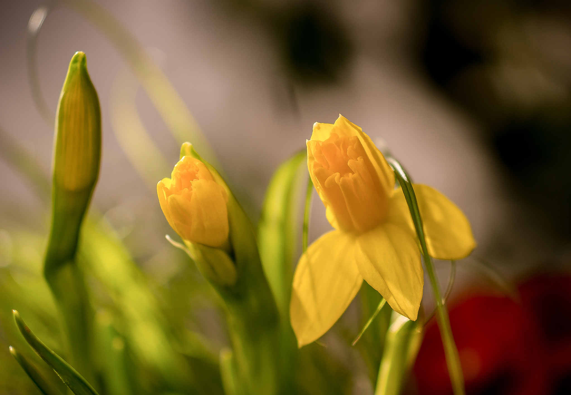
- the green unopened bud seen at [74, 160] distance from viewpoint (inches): 4.3
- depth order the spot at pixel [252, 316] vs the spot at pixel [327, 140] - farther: spot at pixel [252, 316]
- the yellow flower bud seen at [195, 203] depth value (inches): 3.6
